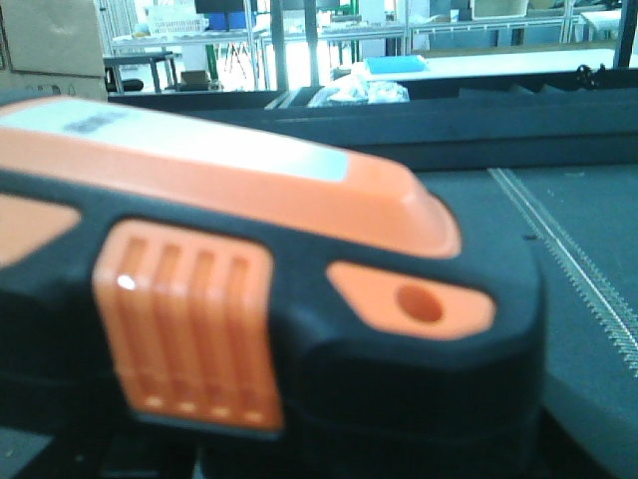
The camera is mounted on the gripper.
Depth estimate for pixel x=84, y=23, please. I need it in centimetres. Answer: 90.7 centimetres
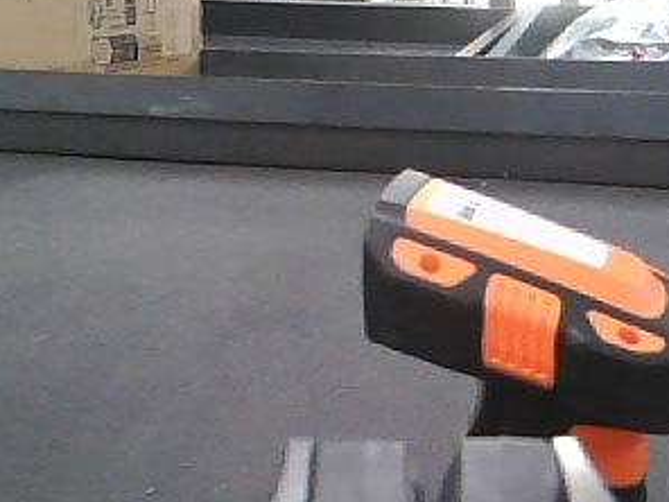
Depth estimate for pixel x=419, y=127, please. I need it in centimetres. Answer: 94.0 centimetres
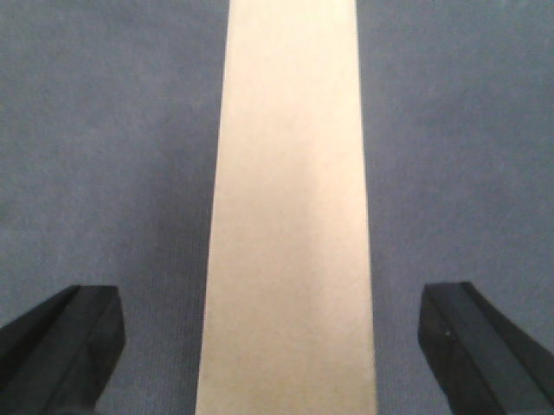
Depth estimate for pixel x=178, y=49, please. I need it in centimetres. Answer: 35.7 centimetres
